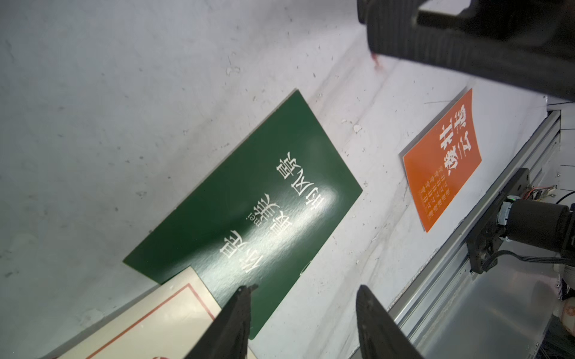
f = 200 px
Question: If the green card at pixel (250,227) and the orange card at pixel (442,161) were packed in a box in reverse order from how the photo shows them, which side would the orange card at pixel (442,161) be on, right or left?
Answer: left

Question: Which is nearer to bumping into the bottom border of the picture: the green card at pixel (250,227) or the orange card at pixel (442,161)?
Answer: the green card

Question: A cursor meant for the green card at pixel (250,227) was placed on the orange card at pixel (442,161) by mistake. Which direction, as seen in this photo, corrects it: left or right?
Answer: left

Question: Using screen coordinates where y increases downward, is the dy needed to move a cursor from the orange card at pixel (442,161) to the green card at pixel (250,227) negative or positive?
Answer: positive

